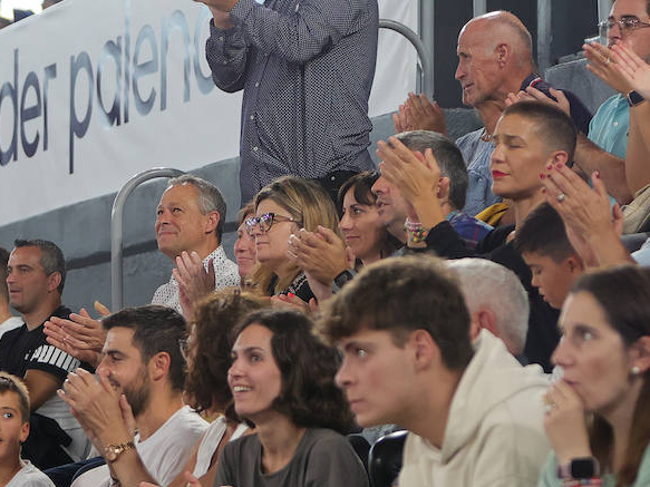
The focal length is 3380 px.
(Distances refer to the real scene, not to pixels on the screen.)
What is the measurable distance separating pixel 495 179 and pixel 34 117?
10131 mm

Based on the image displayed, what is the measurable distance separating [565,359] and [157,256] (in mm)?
11836

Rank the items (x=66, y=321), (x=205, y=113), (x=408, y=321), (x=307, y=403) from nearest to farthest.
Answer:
1. (x=408, y=321)
2. (x=307, y=403)
3. (x=66, y=321)
4. (x=205, y=113)

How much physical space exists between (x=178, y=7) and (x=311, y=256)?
7071mm

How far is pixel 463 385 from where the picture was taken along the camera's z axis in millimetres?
6454

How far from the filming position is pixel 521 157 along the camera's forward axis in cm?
880

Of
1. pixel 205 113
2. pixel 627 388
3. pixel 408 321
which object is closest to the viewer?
pixel 627 388

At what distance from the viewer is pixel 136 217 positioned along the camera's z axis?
695 inches

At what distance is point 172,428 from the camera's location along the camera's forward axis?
30.5 feet

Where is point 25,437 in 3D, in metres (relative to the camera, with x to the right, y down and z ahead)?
(-0.93, 0.60, 10.53)

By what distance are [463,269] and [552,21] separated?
7261 millimetres

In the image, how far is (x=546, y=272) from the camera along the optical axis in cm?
777

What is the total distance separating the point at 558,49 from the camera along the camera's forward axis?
47.6ft

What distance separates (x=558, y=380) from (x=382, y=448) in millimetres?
2002

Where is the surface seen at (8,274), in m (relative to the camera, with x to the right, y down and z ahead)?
(-1.24, 0.12, 13.25)

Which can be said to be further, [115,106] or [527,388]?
[115,106]

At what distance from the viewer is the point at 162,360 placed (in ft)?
30.9

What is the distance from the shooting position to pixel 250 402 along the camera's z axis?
25.1ft

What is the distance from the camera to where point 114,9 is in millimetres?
17336

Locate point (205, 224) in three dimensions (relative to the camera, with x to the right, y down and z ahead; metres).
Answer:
(-0.42, -0.07, 11.91)

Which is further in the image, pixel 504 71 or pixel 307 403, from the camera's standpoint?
pixel 504 71

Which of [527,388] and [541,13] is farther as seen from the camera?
[541,13]

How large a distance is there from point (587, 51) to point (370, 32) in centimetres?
268
